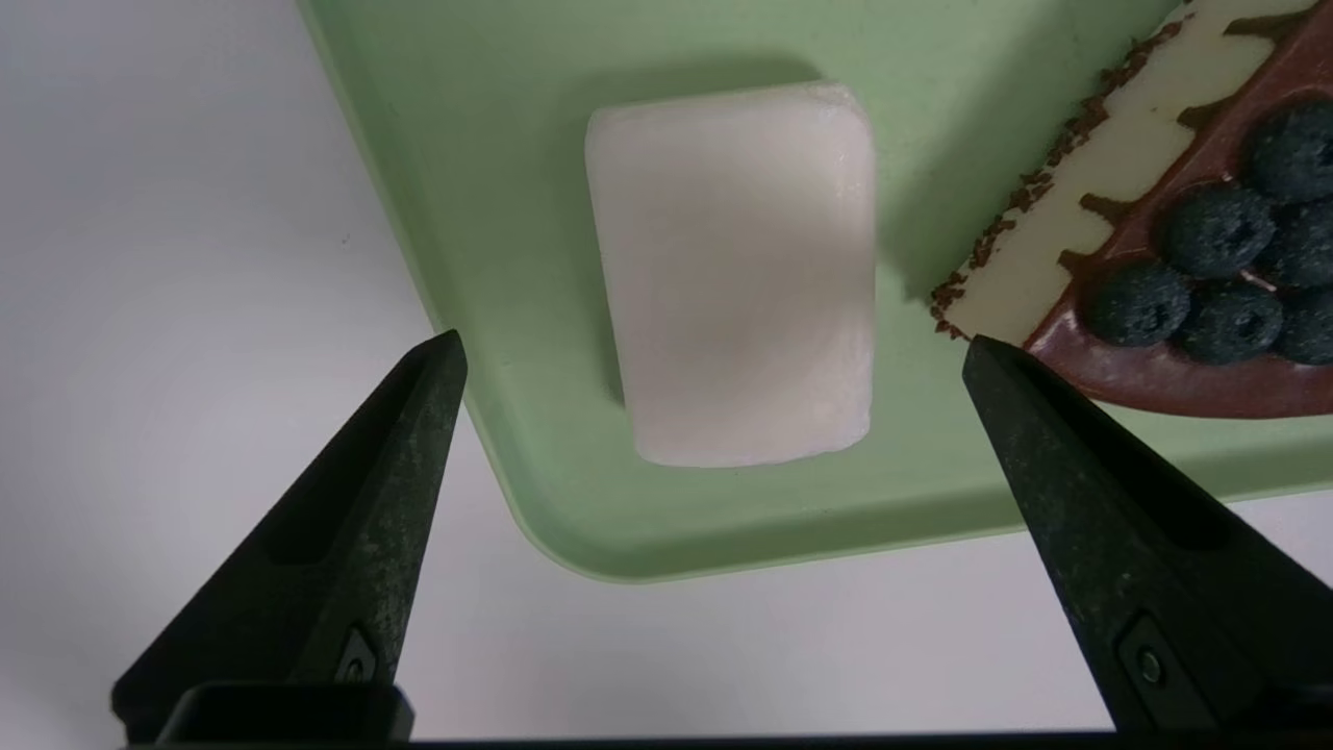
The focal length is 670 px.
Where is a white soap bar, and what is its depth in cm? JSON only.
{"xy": [733, 275], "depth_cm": 14.3}
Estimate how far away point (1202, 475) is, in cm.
18.5
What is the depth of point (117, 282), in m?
0.18
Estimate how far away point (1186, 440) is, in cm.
18.3
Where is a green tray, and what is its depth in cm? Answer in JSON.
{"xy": [501, 310], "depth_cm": 17.9}
